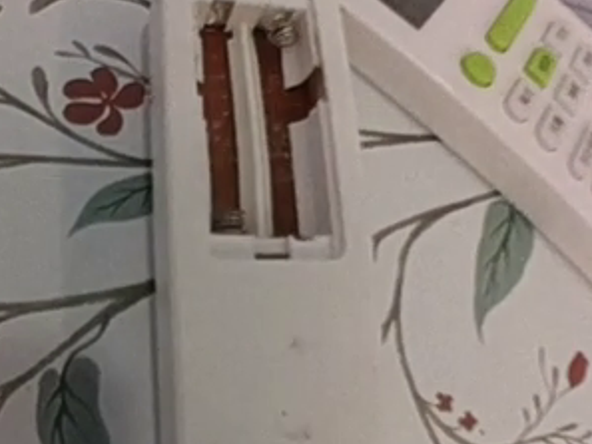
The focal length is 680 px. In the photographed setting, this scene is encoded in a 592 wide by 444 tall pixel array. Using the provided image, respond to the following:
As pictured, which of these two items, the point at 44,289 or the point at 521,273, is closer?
the point at 44,289

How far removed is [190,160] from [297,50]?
0.111ft

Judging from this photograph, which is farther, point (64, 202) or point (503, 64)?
point (503, 64)

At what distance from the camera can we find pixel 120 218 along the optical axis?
0.126 m

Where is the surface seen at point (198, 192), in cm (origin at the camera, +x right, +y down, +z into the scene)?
(-1.5, -0.5, 10.5)

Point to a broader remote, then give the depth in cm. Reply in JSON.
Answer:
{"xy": [509, 90], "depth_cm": 15.0}

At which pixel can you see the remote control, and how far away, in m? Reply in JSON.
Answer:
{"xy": [260, 407], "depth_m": 0.096}

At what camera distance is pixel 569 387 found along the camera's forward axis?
146 mm

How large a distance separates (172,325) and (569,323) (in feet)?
0.328

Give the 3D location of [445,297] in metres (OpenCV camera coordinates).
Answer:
(0.032, 0.016, 0.143)

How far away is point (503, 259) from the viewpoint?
0.497ft

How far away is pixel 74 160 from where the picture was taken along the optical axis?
0.127 m

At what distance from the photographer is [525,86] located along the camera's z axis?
0.492ft

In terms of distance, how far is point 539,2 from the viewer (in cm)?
16.3

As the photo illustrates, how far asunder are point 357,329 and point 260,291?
1.7cm

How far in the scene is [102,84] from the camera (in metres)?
0.135

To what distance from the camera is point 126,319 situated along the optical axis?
0.120 m

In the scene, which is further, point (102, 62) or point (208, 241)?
point (102, 62)
